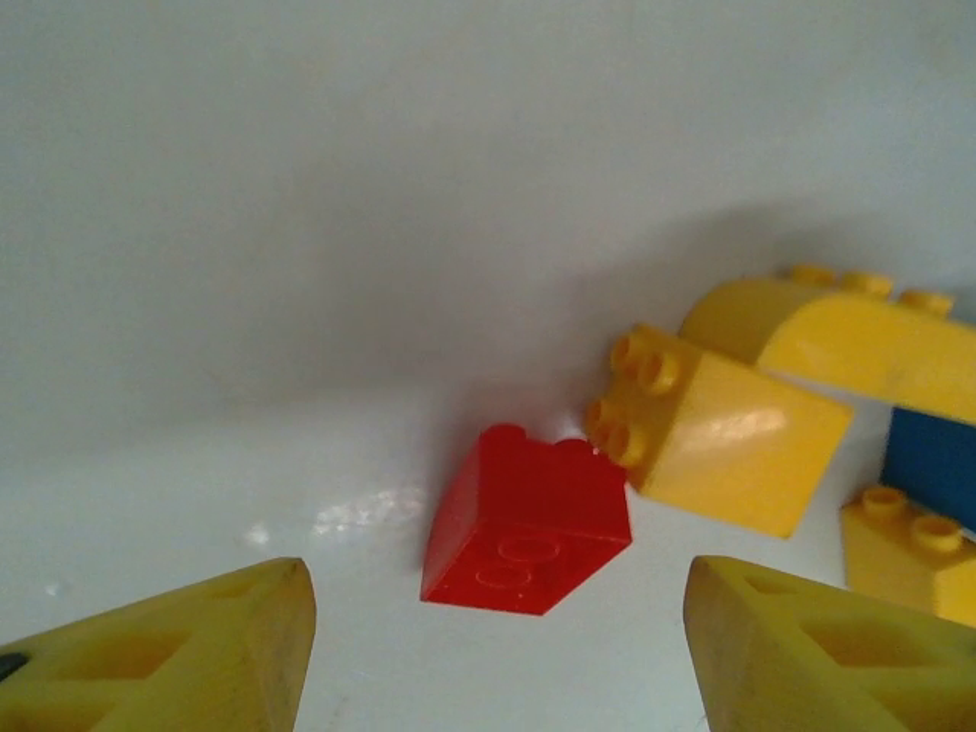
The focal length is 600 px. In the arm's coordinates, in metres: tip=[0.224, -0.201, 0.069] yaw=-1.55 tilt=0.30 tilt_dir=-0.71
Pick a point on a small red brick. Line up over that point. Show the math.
Small red brick: pixel (526, 528)
Going straight down, the gripper lands at: (475, 524)
Gap right in the picture ~ 0.010 m
Gap up in the picture ~ -0.001 m
Picture right, in the arm's axes = (cos(yaw), sin(yaw)) = (cos(-1.55), sin(-1.55)) = (0.021, -1.000)
Picture up, in the arm's axes = (-sin(yaw), cos(yaw)) = (1.000, 0.021)
Move = gap right * picture right + gap up * picture up = 0.010 * (0.021, -1.000) + (-0.001) * (1.000, 0.021) = (-0.001, -0.010) m
Target = tip + move = (0.224, -0.201) + (-0.001, -0.010) = (0.223, -0.211) m
Distance to move = sqrt((-0.001)**2 + (-0.010)**2) = 0.010 m
Lined up to begin with (within 0.02 m)? 0.010 < 0.02, so yes
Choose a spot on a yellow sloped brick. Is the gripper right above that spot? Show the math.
Yellow sloped brick: pixel (717, 435)
Going straight down, the gripper lands at: (475, 524)
Gap right in the picture ~ 0.048 m
Gap up in the picture ~ 0.014 m
Picture right, in the arm's axes = (cos(yaw), sin(yaw)) = (cos(-1.55), sin(-1.55)) = (0.021, -1.000)
Picture up, in the arm's axes = (-sin(yaw), cos(yaw)) = (1.000, 0.021)
Move = gap right * picture right + gap up * picture up = 0.048 * (0.021, -1.000) + 0.014 * (1.000, 0.021) = (0.015, -0.048) m
Target = tip + move = (0.224, -0.201) + (0.015, -0.048) = (0.239, -0.249) m
Distance to move = sqrt(0.015**2 + (-0.048)**2) = 0.050 m
Lined up (within 0.02 m)? 0.050 >= 0.02, so no
